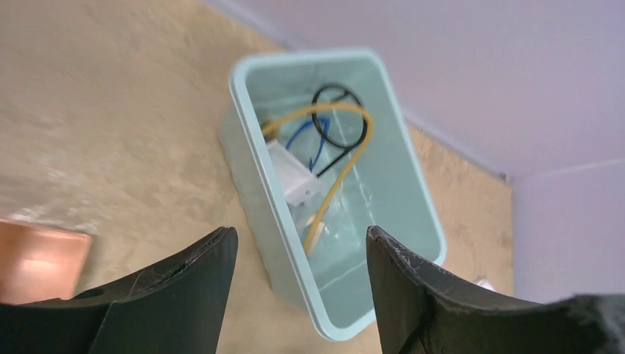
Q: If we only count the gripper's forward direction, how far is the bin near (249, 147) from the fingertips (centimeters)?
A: 15.9 cm
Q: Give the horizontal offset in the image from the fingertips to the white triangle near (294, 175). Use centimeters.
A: 2.1 cm left
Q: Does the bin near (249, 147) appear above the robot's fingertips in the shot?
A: yes
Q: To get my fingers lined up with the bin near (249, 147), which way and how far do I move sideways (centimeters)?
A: 6.1 cm left
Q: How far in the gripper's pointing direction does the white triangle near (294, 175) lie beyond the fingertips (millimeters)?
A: 193 mm
